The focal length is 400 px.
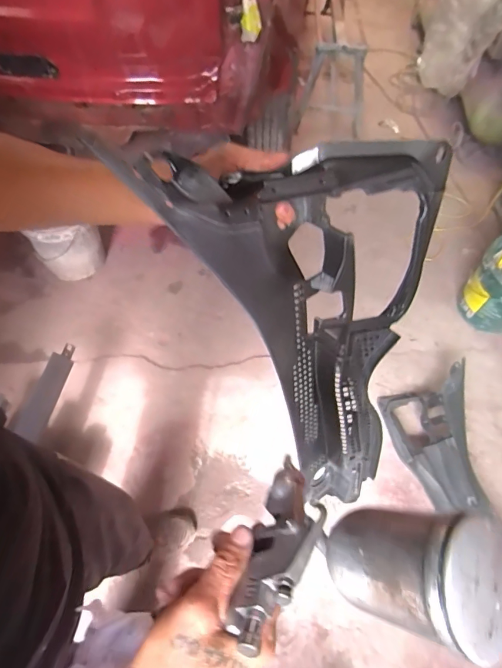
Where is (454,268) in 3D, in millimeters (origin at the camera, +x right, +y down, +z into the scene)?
(904, -291, 1776)

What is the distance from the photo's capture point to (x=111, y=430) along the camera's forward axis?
1.340 m

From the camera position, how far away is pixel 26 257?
1.837m

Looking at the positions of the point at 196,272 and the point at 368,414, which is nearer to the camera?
the point at 368,414

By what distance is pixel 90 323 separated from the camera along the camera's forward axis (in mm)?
1577

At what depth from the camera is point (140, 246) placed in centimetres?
183.0

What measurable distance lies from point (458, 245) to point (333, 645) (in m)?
1.661

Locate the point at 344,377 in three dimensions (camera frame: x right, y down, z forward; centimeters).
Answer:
(11.5, 5.3, 49.2)

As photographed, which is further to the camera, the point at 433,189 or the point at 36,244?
the point at 36,244

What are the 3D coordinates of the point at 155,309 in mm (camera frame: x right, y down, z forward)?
(-392, -100, 1643)

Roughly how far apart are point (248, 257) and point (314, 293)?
0.126 metres

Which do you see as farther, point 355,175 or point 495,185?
point 495,185

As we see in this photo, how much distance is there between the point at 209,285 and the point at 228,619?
1.550 meters

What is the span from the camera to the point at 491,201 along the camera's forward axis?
197.1cm

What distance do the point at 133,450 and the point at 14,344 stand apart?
2.036 feet

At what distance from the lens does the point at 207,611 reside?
0.267 metres

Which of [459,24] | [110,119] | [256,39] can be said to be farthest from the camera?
[459,24]

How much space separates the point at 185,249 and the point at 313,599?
145.3 centimetres

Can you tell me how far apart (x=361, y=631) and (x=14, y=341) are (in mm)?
1470

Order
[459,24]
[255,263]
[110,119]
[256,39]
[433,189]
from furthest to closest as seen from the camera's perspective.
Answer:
[459,24] > [110,119] > [256,39] > [433,189] > [255,263]

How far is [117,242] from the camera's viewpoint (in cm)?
184.0

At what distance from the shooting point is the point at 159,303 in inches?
65.69

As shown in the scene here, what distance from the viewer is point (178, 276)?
175.6 centimetres
